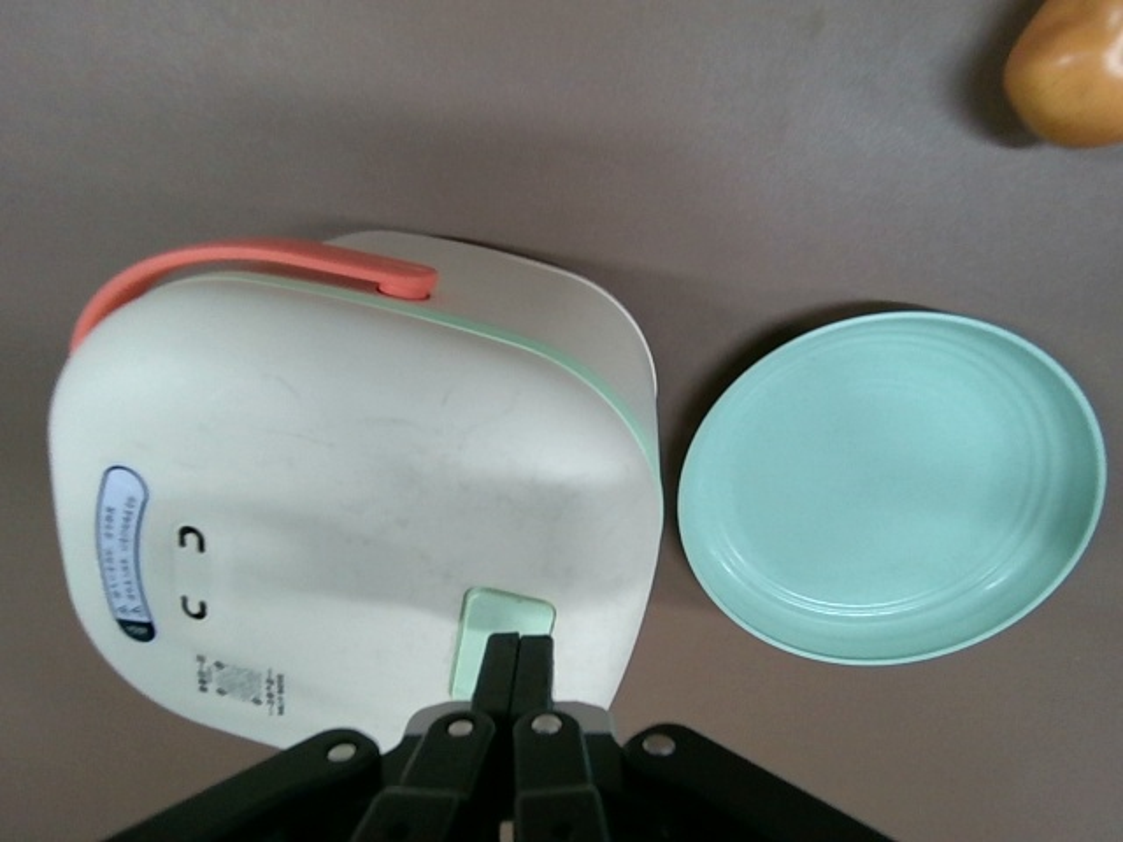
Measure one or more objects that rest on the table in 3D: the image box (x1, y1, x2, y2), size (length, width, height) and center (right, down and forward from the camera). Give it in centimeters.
mint green plate: [679, 312, 1105, 665], [19.2, 18.9, 2.2], [16.1, 3.9, 34.3] cm

